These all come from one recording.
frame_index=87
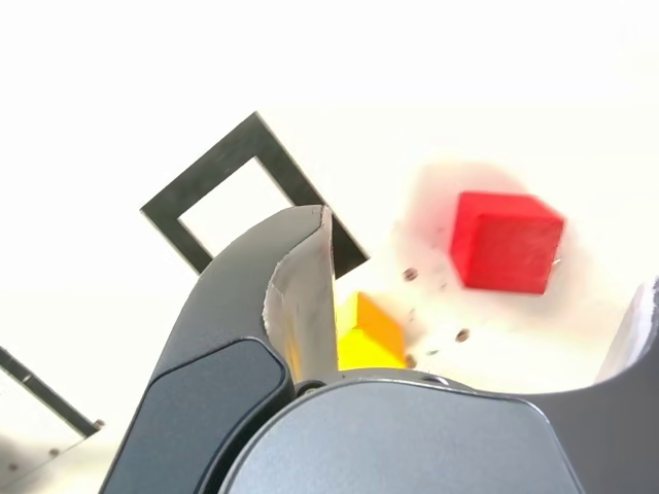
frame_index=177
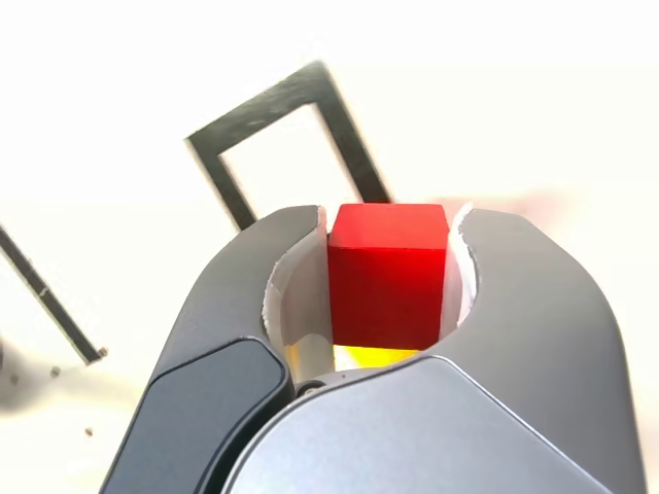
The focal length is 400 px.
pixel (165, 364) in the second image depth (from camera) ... 7.2 cm
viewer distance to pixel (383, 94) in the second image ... 20.7 cm
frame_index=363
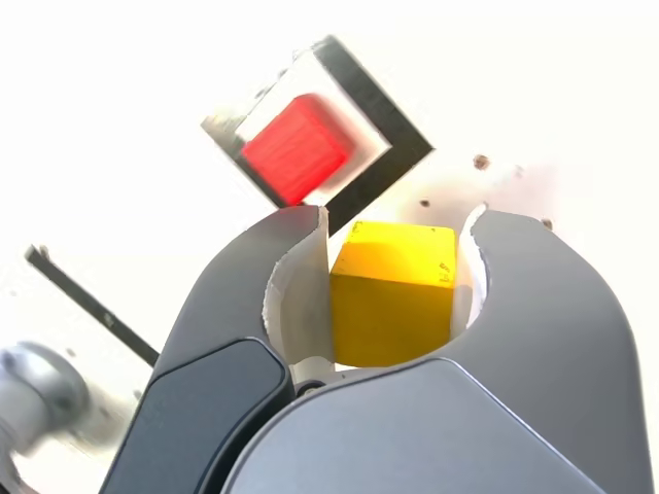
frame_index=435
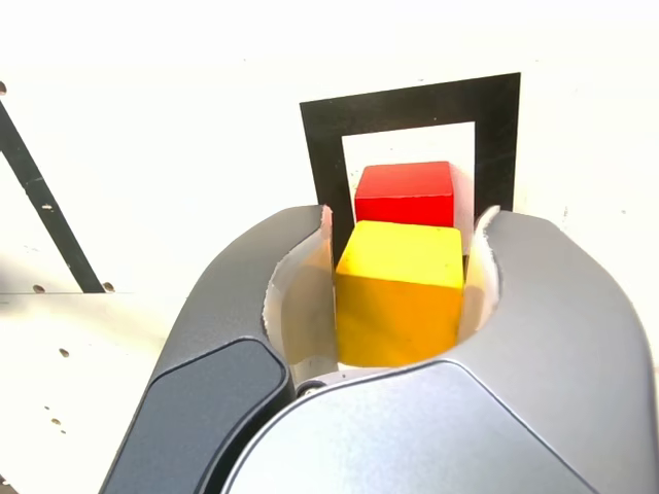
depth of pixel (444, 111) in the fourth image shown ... 18.0 cm
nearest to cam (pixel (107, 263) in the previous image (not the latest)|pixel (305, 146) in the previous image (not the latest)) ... pixel (305, 146) in the previous image (not the latest)
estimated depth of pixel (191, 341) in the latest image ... 7.5 cm
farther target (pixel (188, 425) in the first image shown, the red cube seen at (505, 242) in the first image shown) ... the red cube seen at (505, 242) in the first image shown
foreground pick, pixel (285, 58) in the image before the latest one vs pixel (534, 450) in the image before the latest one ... pixel (534, 450) in the image before the latest one
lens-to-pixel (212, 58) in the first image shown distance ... 20.6 cm
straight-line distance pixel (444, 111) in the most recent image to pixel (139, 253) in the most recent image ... 20.3 cm
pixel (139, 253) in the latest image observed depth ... 26.1 cm
